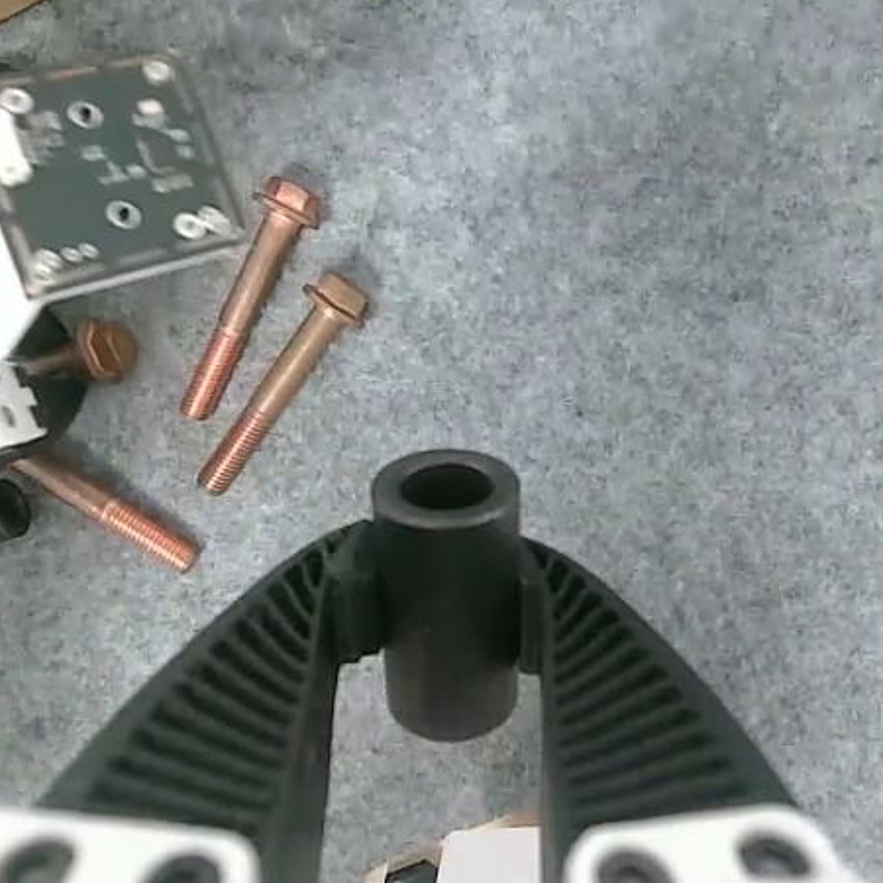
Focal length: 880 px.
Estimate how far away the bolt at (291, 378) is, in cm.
26.6
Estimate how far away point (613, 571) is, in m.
0.265
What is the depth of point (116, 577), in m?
0.271
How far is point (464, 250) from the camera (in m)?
0.266
